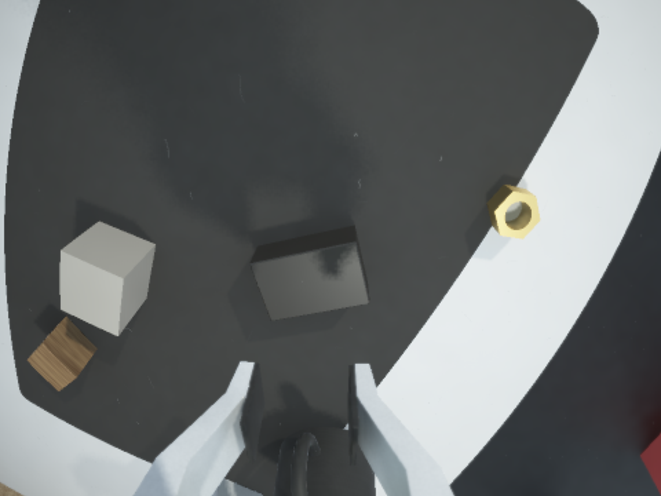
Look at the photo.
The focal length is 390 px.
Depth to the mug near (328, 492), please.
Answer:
Maybe 23.0 centimeters.
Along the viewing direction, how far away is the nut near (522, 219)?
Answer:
Around 20.1 centimeters.
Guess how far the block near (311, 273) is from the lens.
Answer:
20.0 centimeters, roughly.
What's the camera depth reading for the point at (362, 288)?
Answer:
Estimated at 20.3 centimeters.
